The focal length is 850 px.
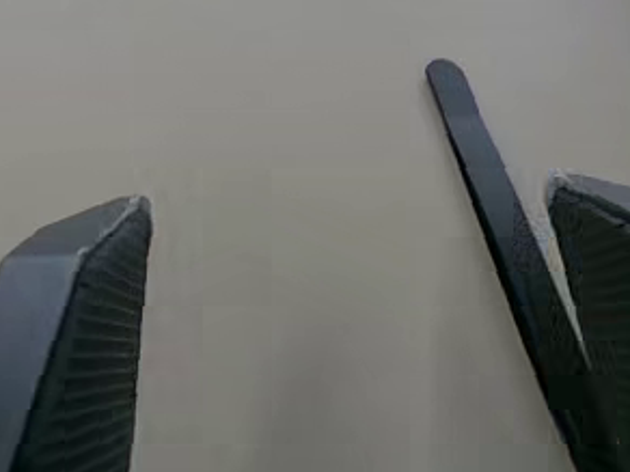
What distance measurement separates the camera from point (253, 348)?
125 millimetres

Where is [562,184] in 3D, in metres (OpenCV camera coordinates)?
(0.028, -0.006, 0.097)

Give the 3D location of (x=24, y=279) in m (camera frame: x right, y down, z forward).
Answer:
(-0.025, 0.004, 0.071)

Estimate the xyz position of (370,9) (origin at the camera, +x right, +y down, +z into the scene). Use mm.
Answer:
(12, -50, 185)

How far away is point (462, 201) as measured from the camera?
15.0 cm

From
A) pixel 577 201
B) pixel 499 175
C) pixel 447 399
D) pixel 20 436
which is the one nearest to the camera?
pixel 20 436

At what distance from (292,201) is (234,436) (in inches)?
1.72

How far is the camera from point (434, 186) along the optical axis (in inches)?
5.98

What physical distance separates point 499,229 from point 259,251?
1.62 inches

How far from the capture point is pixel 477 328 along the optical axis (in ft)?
0.438

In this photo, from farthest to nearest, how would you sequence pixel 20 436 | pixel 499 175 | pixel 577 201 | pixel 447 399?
pixel 499 175
pixel 447 399
pixel 577 201
pixel 20 436

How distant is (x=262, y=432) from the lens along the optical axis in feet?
0.384

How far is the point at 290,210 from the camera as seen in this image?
143mm

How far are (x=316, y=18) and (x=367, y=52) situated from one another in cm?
1.5

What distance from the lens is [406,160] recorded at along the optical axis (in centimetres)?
15.5

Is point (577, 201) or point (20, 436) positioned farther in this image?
point (577, 201)

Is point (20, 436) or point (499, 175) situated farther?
point (499, 175)

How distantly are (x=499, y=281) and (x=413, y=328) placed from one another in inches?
0.73

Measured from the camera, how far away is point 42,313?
6.8 centimetres

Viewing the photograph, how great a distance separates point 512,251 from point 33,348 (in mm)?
96

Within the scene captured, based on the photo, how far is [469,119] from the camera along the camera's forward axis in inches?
6.44

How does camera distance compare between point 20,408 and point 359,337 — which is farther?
point 359,337

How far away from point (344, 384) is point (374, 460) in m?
0.011
